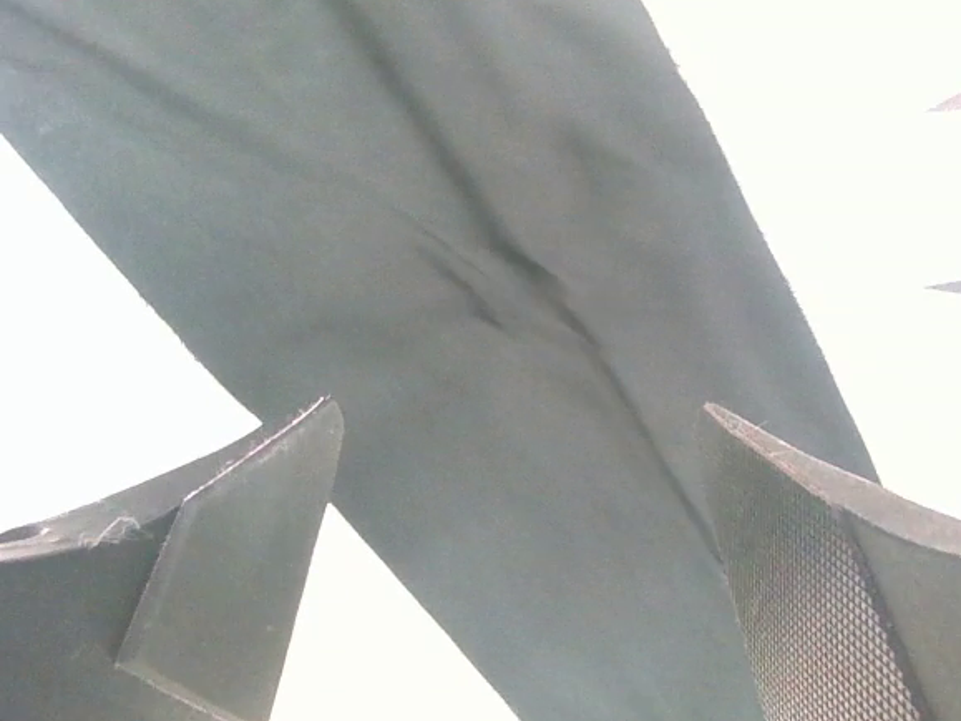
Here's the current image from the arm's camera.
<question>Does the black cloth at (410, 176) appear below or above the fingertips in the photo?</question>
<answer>The black cloth at (410, 176) appears above the fingertips in the photo.</answer>
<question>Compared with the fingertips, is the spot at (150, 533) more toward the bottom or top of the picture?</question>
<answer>The spot at (150, 533) is closer to the bottom edge than the fingertips.</answer>
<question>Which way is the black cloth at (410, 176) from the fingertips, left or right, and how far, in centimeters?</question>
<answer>Just about 4.2 cm to the left.</answer>
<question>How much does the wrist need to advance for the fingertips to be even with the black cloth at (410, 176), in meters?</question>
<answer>Still 0.134 m.</answer>
